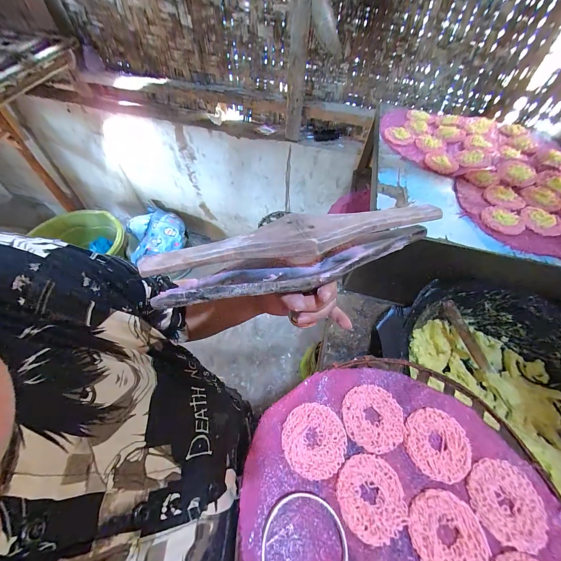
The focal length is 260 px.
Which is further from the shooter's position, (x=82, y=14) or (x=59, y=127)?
(x=59, y=127)

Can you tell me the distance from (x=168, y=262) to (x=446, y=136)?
830 millimetres

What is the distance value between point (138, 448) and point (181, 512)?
64 millimetres

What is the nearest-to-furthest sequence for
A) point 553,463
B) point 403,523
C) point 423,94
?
1. point 403,523
2. point 553,463
3. point 423,94

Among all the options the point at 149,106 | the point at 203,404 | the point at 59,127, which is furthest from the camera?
the point at 59,127

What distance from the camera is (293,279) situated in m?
0.216

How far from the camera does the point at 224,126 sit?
1.164m

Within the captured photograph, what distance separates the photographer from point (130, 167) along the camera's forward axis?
141.0 centimetres

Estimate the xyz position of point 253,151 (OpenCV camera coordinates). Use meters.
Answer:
(-0.119, -0.580, 1.148)

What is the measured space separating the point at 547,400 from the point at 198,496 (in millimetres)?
711

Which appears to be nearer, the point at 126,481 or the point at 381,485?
the point at 126,481

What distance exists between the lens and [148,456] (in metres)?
0.197

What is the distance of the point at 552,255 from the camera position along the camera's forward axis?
0.490 meters

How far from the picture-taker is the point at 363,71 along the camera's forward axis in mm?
941

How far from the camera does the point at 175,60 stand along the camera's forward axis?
1092 millimetres

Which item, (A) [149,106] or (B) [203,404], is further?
(A) [149,106]

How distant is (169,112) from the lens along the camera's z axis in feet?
3.833

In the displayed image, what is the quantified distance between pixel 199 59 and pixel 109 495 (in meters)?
1.442

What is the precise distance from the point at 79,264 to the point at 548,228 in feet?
2.566

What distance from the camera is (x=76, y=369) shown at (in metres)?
0.178

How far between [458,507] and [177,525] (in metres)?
0.308

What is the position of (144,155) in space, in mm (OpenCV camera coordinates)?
(-699, -646, 1317)

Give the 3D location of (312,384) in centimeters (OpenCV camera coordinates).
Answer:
(4.4, 14.4, 35.4)
